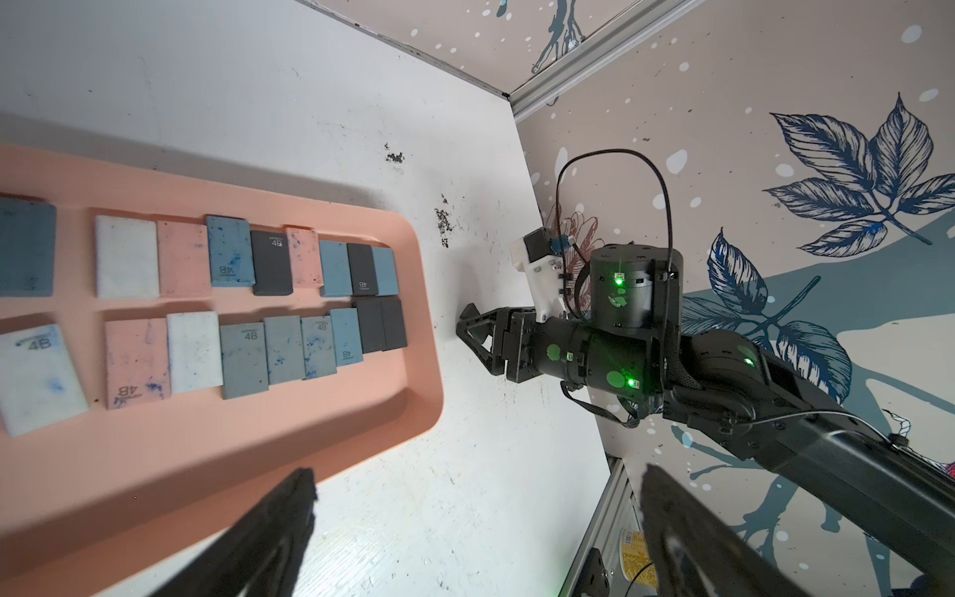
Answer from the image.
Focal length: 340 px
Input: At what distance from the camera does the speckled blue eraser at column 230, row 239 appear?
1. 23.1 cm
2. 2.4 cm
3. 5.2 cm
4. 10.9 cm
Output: 1.
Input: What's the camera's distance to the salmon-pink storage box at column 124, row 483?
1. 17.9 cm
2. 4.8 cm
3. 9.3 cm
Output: 1.
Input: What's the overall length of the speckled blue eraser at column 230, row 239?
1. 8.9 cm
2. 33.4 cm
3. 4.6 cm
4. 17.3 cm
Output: 3.
